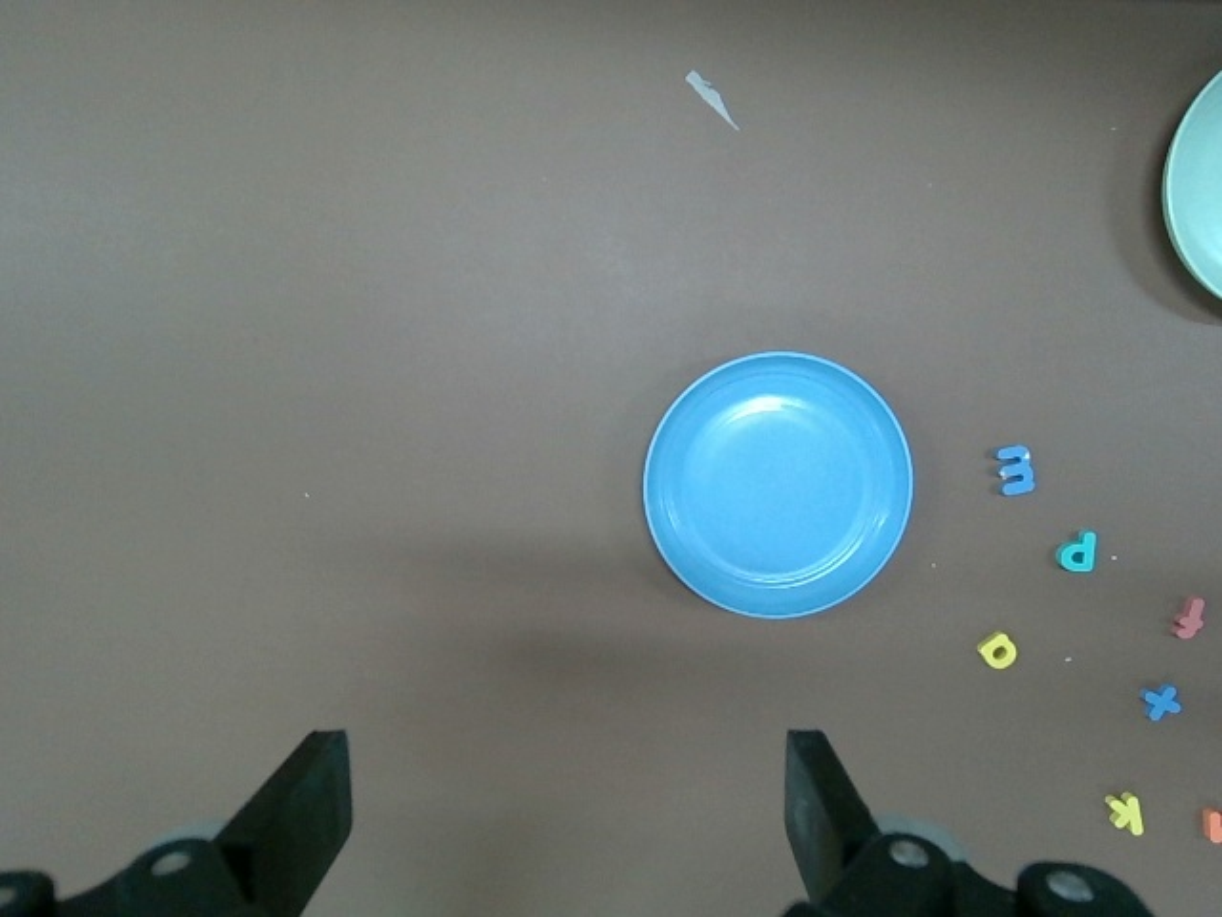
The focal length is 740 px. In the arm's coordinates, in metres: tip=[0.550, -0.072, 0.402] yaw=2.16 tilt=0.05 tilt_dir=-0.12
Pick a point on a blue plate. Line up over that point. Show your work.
Blue plate: at (778, 467)
Spot straight below the gripper: (621, 480)
Gap right in the image ≈ 0.119 m
Gap up in the image ≈ 0.008 m
Image right, in the arm's axes = (cos(yaw), sin(yaw)) = (cos(2.16), sin(2.16)) = (-0.556, 0.831)
Image up, in the arm's axes = (-sin(yaw), cos(yaw)) = (-0.831, -0.556)
Move = gap right · image right + gap up · image up = 0.119 · (-0.556, 0.831) + 0.008 · (-0.831, -0.556) = (-0.073, 0.094) m
Goal = tip + move = (0.550, -0.072) + (-0.073, 0.094) = (0.477, 0.022) m
Length of the move = √((-0.073)² + 0.094²) = 0.119 m
Lined up before moving (within 0.02 m)? 0.119 ≥ 0.02, so no
